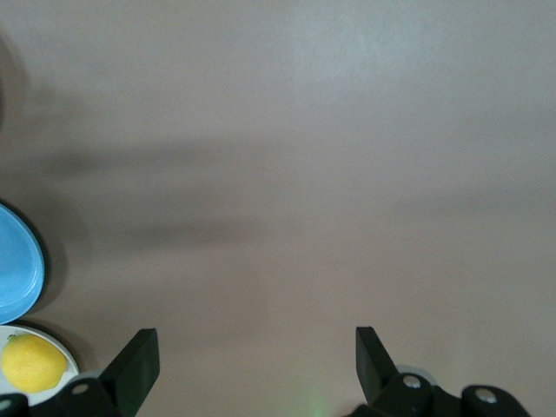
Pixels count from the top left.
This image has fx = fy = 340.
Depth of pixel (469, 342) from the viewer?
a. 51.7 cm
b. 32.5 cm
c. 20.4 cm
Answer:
a.
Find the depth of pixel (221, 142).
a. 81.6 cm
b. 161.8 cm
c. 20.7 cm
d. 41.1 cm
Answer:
d.
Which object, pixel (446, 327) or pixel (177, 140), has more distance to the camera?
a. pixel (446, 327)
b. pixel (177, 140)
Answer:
a.
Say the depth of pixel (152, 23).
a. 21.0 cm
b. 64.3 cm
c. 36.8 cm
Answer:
c.
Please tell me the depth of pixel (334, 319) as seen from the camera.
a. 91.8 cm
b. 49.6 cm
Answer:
b.
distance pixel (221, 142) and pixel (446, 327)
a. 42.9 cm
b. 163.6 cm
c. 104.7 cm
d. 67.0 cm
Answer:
a.
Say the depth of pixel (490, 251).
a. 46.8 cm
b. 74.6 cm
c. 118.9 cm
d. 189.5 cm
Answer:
a.
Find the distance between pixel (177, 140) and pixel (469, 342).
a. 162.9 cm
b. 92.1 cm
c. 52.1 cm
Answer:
c.
